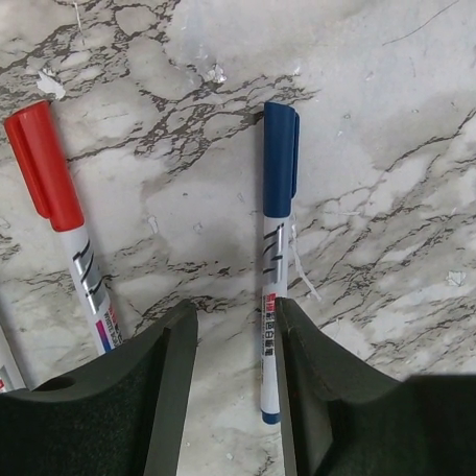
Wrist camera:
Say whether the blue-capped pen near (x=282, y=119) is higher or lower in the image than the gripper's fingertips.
higher
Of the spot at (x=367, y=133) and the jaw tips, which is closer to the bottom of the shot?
the jaw tips
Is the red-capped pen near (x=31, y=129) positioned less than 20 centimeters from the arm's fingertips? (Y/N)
Y
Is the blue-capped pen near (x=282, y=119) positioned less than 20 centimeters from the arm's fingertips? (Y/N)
Y
